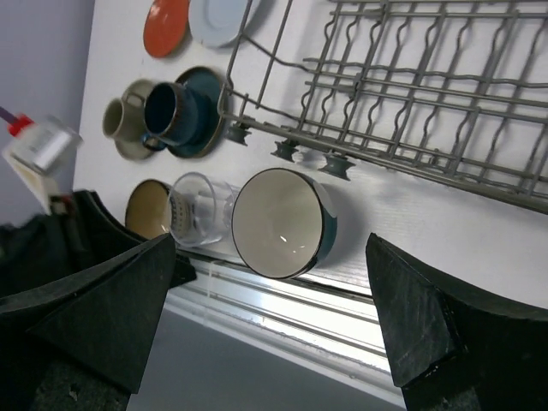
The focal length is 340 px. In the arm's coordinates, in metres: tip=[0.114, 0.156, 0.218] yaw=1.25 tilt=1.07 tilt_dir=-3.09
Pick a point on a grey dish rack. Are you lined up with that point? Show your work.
Grey dish rack: pixel (495, 160)
Going straight down, the gripper lands at: (402, 238)
Offset right in the picture ~ 0.080 m
Offset up in the picture ~ 0.067 m
Picture right, in the arm's axes = (cos(yaw), sin(yaw)) = (cos(1.25), sin(1.25)) = (0.315, 0.949)
Picture up, in the arm's axes = (-sin(yaw), cos(yaw)) = (-0.949, 0.315)
Move = offset right * picture right + offset up * picture up = 0.080 * (0.315, 0.949) + 0.067 * (-0.949, 0.315) = (-0.038, 0.097) m
Goal = tip + move = (0.114, 0.156) + (-0.038, 0.097) = (0.076, 0.253) m
Length of the move = sqrt((-0.038)**2 + 0.097**2) = 0.104 m
Lined up (within 0.02 m)? 0.104 >= 0.02, so no
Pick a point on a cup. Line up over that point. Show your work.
Cup: pixel (175, 109)
Going straight down, the gripper lands at: (402, 238)
Offset right in the picture ~ -0.264 m
Offset up in the picture ~ 0.165 m
Picture right, in the arm's axes = (cos(yaw), sin(yaw)) = (cos(1.25), sin(1.25)) = (0.315, 0.949)
Picture up, in the arm's axes = (-sin(yaw), cos(yaw)) = (-0.949, 0.315)
Move = offset right * picture right + offset up * picture up = -0.264 * (0.315, 0.949) + 0.165 * (-0.949, 0.315) = (-0.240, -0.199) m
Goal = tip + move = (0.114, 0.156) + (-0.240, -0.199) = (-0.126, -0.043) m
Length of the move = sqrt((-0.240)**2 + (-0.199)**2) = 0.312 m
Lined up already (within 0.02 m)? 0.312 >= 0.02, so no
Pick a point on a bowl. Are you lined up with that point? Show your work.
Bowl: pixel (284, 216)
Going straight down, the gripper lands at: (402, 238)
Offset right in the picture ~ -0.123 m
Offset up in the picture ~ 0.024 m
Picture right, in the arm's axes = (cos(yaw), sin(yaw)) = (cos(1.25), sin(1.25)) = (0.315, 0.949)
Picture up, in the arm's axes = (-sin(yaw), cos(yaw)) = (-0.949, 0.315)
Move = offset right * picture right + offset up * picture up = -0.123 * (0.315, 0.949) + 0.024 * (-0.949, 0.315) = (-0.062, -0.109) m
Goal = tip + move = (0.114, 0.156) + (-0.062, -0.109) = (0.052, 0.047) m
Length of the move = sqrt((-0.062)**2 + (-0.109)**2) = 0.125 m
Lined up (within 0.02 m)? 0.125 >= 0.02, so no
